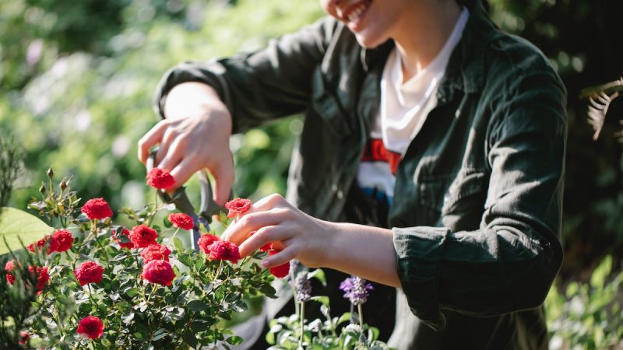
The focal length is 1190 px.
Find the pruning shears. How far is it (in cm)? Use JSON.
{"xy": [186, 203], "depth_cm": 165.5}
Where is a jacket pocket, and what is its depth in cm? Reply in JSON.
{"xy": [329, 106], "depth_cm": 197.4}
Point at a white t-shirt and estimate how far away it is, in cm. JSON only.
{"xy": [403, 115], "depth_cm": 186.4}
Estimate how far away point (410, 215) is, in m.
1.819
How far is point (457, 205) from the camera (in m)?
1.735
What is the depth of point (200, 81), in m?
1.921
